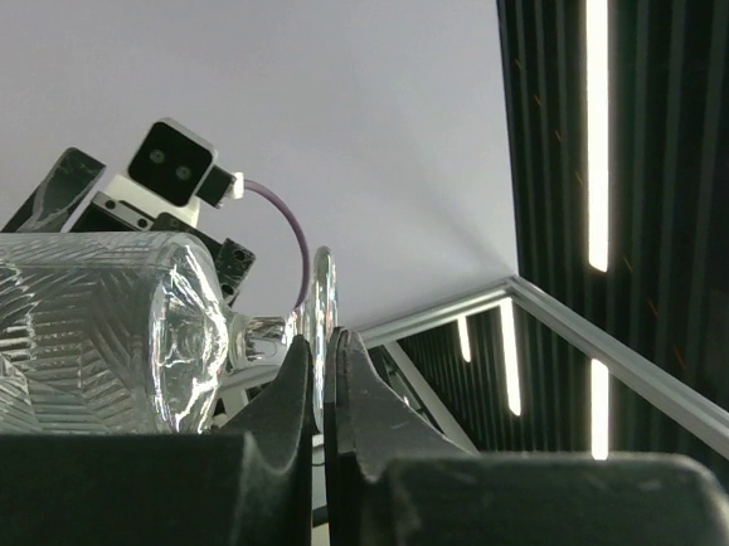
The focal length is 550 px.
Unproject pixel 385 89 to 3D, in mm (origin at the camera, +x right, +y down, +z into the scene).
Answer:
(30, -270, 804)

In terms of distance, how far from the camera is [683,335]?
224.9 centimetres

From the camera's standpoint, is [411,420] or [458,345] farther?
[458,345]

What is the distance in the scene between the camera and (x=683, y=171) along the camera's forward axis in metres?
2.020

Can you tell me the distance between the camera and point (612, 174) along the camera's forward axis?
2.298 m

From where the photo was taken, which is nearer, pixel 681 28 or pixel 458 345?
pixel 681 28

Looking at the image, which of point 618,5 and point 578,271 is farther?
point 578,271

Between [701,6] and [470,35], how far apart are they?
4.523 feet

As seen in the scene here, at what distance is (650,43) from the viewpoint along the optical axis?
1.928 metres

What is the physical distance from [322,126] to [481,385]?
3.982 m

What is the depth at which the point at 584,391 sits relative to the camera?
125.70 inches

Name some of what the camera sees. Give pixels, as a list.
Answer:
- foot disc [322,300]
- bowl [52,342]

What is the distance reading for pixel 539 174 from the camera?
2.807m

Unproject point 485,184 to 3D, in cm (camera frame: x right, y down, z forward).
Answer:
(19.7, -14.6, 91.2)

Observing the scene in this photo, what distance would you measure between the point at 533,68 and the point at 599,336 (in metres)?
2.136

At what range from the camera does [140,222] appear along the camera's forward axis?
31.2 cm

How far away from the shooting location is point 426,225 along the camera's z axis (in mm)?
908

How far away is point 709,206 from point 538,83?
1.009 m
